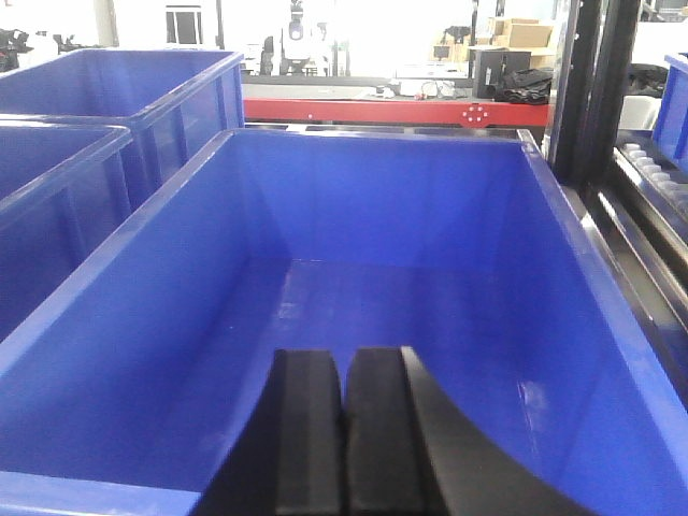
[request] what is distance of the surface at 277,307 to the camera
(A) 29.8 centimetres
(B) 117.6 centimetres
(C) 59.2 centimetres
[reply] C
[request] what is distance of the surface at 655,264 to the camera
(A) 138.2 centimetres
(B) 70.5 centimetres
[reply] B
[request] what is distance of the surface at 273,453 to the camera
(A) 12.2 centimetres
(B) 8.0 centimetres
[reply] B
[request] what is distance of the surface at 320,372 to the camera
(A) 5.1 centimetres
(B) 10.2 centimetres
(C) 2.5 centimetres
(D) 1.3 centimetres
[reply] B
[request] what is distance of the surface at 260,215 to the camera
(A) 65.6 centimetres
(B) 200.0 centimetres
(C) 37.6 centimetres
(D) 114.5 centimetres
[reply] A
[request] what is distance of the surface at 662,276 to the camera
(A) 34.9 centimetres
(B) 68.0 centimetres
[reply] B
